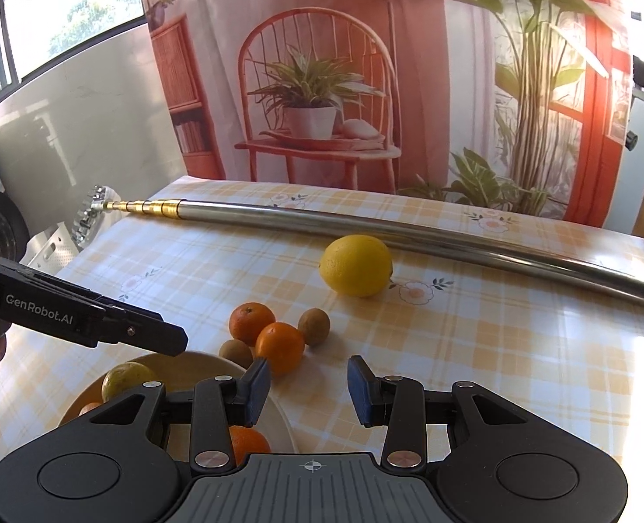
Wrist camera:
depth at the spot at pixel (244,121)	32.1 inches
lens-to-bowl at (280,422) distance	6.9 inches
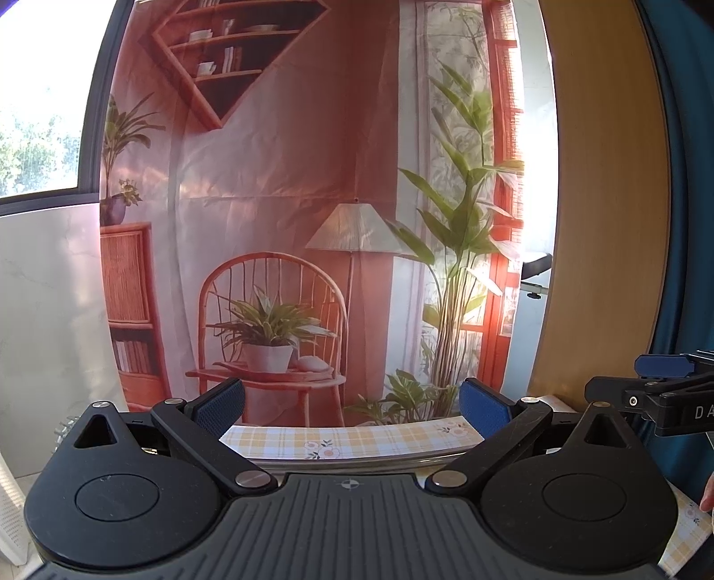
depth at the wooden panel at (607,223)	23.6 inches
lens-to-spot at pixel (162,166) distance	28.7 inches
